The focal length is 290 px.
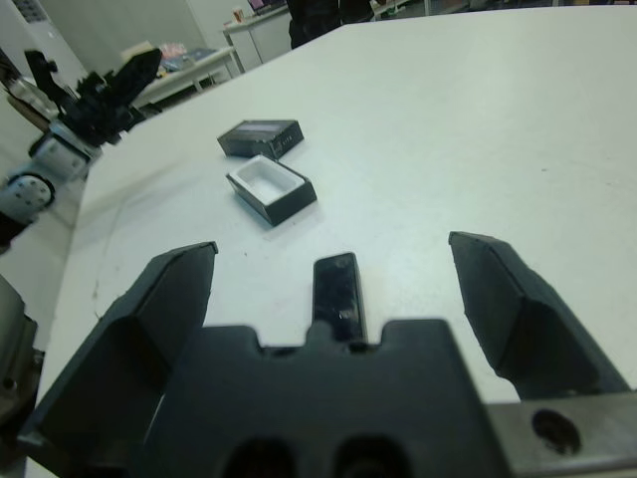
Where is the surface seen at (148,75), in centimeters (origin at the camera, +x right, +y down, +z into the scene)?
(-22.1, -22.2, 36.0)

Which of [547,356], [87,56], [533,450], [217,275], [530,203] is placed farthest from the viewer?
[87,56]

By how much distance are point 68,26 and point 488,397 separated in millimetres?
4161

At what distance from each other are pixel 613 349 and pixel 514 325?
0.089 m

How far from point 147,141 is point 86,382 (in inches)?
26.76

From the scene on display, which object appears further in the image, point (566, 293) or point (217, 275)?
point (217, 275)

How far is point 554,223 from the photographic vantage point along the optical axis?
17.5 cm

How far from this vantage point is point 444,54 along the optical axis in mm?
434

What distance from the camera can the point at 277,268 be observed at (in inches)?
8.70

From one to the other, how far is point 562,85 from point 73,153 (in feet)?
1.721

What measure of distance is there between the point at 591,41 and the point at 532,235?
0.332 m

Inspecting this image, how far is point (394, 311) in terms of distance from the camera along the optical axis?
0.549ft

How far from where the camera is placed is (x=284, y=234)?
0.248 meters

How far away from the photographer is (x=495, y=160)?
23.1 cm

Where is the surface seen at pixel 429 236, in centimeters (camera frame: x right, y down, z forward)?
(6.8, -1.3, 19.8)

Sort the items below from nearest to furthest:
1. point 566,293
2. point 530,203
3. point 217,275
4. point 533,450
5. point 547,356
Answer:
point 533,450 < point 547,356 < point 566,293 < point 530,203 < point 217,275

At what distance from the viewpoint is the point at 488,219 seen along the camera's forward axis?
193 mm

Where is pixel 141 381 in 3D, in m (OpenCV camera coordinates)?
(-0.049, 0.033, 0.077)

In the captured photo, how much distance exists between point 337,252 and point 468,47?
41.3cm

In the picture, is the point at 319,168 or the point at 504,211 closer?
the point at 504,211

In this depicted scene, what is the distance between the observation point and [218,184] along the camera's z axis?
1.172ft

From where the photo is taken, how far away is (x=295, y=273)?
0.212 meters

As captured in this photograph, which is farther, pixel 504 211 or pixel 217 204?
pixel 217 204
